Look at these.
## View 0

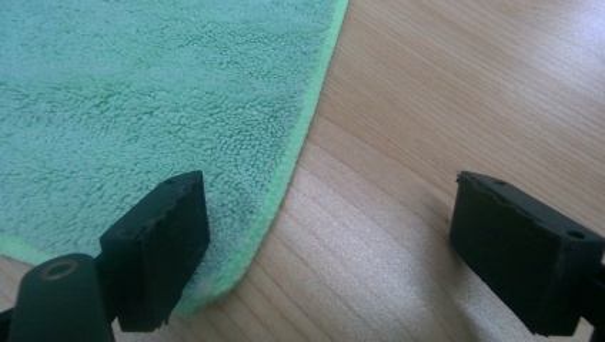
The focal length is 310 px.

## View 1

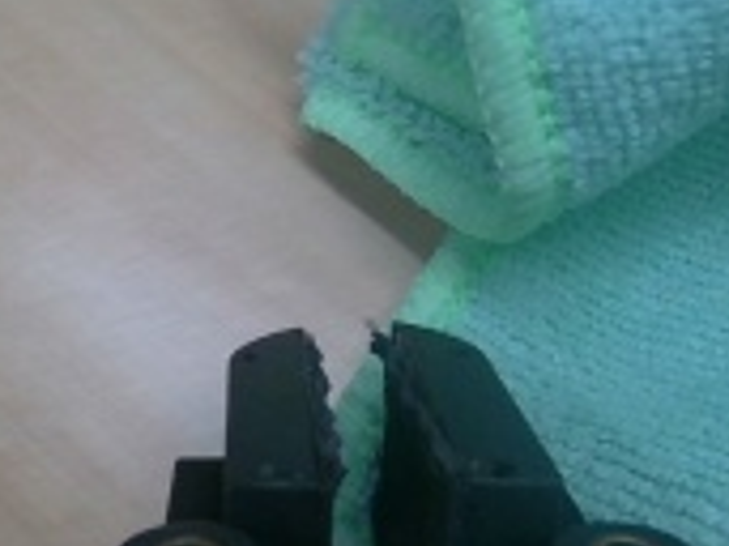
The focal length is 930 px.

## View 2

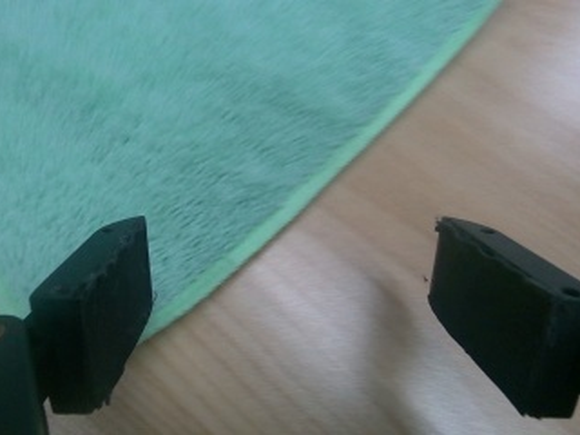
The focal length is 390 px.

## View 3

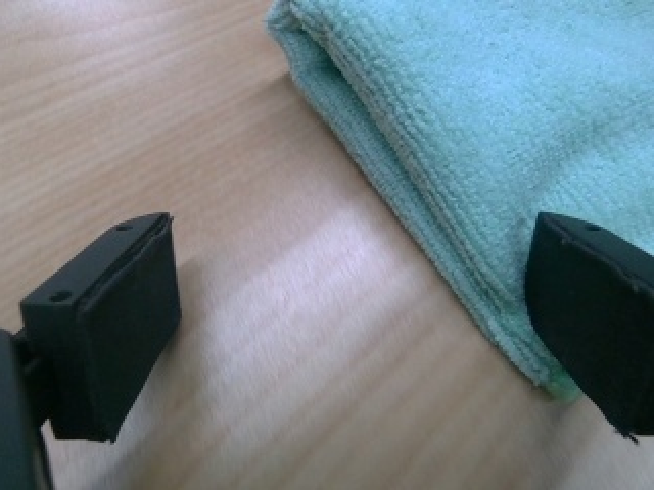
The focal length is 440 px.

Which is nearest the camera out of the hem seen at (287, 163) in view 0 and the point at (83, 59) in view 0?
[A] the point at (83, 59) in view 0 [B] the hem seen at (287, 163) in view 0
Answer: [B]
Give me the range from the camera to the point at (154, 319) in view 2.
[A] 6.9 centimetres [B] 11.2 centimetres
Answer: [B]
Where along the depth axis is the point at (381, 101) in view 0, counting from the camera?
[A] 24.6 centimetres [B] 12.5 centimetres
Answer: [B]
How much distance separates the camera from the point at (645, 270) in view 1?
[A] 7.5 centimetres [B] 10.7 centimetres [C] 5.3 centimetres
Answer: [B]
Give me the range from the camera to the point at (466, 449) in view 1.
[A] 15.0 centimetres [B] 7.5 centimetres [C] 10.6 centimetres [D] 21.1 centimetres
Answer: [B]
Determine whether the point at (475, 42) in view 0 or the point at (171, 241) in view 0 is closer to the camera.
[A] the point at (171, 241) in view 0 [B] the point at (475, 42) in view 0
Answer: [A]
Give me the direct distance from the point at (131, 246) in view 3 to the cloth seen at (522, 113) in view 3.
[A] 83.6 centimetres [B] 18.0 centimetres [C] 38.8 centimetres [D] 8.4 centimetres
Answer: [D]
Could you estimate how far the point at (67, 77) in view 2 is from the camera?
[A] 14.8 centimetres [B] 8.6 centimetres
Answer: [A]
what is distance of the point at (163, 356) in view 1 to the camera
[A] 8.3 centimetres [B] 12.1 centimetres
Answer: [B]
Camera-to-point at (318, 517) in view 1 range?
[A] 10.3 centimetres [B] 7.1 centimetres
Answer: [B]
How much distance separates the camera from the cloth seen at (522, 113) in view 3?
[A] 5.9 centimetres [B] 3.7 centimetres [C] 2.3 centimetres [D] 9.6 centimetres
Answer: [D]
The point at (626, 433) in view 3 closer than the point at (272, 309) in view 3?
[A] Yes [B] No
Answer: [A]
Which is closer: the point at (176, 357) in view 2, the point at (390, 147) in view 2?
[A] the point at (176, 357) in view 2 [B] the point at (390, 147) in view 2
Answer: [A]
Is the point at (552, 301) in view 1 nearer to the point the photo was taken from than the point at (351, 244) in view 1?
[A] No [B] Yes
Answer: [B]
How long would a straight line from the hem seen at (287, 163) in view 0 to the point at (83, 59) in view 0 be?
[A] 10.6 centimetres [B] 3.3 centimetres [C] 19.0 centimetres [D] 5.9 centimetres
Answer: [A]
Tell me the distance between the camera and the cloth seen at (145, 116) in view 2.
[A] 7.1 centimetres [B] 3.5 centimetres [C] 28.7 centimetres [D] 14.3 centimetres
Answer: [D]
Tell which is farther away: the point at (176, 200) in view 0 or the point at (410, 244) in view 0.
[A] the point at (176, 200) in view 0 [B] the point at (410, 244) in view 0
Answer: [B]
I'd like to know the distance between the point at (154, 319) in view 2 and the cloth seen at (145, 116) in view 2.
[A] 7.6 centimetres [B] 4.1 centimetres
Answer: [A]
